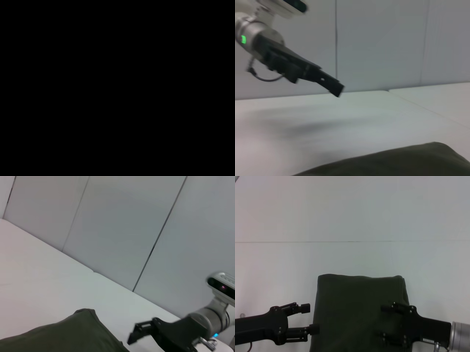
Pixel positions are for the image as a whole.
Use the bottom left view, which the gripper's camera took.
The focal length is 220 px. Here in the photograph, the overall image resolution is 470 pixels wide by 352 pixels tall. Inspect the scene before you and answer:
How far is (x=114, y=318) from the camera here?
0.59m

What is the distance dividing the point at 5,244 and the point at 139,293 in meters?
0.52

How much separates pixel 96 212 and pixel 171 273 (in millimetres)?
380

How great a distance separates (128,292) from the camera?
84.7 cm

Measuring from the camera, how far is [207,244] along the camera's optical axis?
2.502 feet

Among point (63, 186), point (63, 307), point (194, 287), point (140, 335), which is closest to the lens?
point (140, 335)

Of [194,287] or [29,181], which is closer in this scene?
[194,287]

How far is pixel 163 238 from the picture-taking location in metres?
0.81

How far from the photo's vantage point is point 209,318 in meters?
0.42

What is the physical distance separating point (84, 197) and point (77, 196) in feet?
0.10

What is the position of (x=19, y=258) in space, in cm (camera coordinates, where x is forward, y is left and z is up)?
(70.9, 30.2, 2.0)

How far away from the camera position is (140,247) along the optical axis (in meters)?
0.85

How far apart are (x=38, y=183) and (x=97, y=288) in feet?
1.88

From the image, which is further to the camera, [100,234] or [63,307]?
[100,234]

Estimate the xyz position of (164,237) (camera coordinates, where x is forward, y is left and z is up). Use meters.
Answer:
(0.813, -0.180, 0.103)

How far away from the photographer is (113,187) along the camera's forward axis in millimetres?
869

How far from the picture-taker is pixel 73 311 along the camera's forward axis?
21.11 inches
